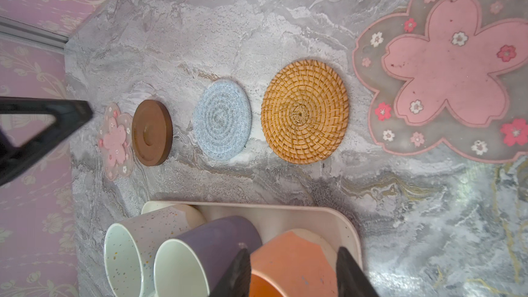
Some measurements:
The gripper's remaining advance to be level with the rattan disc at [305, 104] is 0.16 metres.
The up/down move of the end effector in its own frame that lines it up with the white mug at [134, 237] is 0.10 metres down.
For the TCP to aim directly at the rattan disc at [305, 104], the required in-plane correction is 0.02 metres to the right and 0.02 metres up.
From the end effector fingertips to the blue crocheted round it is 0.23 metres.
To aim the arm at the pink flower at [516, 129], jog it 0.17 metres to the right and 0.03 metres up.
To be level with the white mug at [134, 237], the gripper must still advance 0.09 metres.
